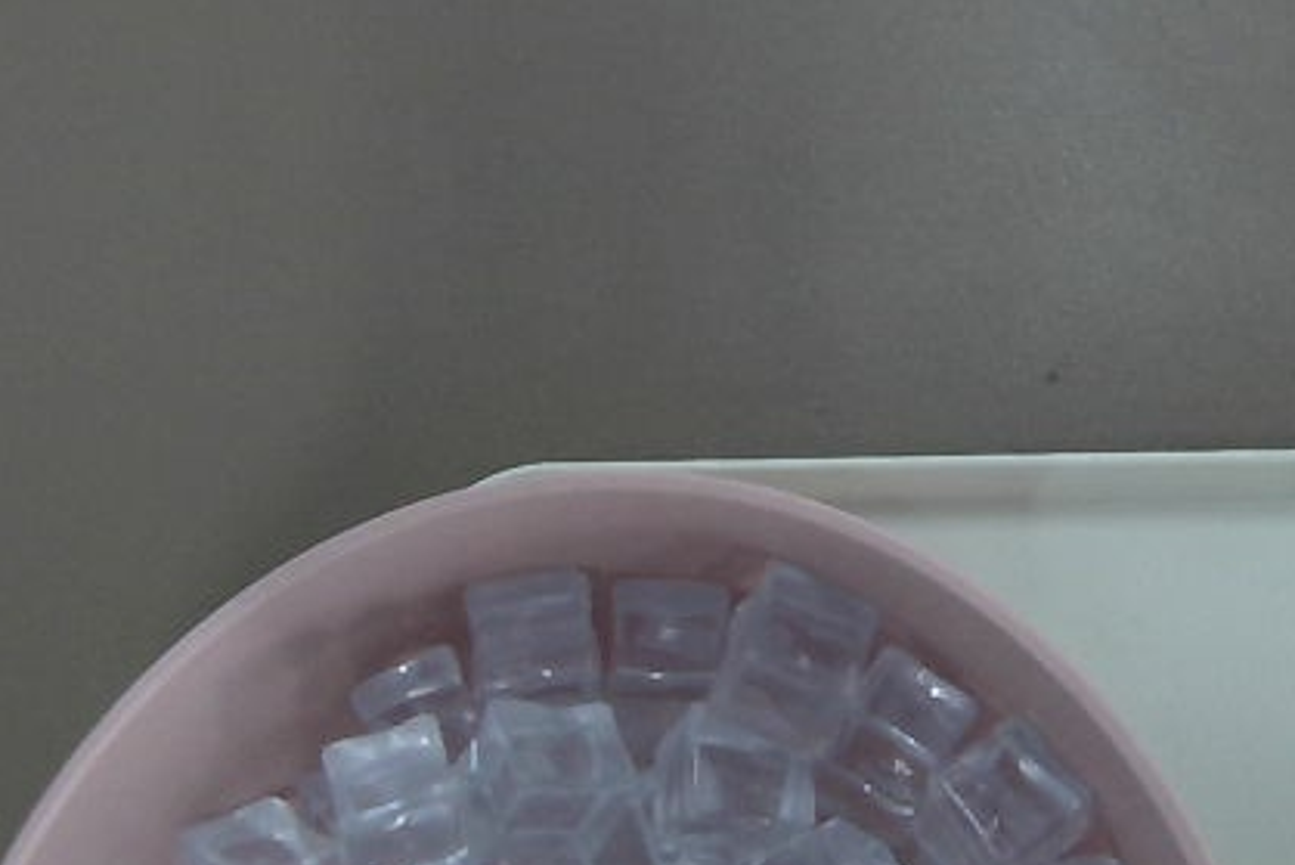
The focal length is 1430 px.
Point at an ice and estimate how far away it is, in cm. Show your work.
Location: (537, 649)
Endpoints: (527, 576), (538, 696)
Apparent size = √((538 - 527)² + (696 - 576)²) = 121 px
Actual size ≈ 2.1 cm
Depth = focal length × actual size / apparent size = 1430 × 2.1 / 121 = 24.8 cm
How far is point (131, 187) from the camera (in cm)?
37.3
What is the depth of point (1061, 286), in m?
0.344
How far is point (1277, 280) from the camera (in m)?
0.339
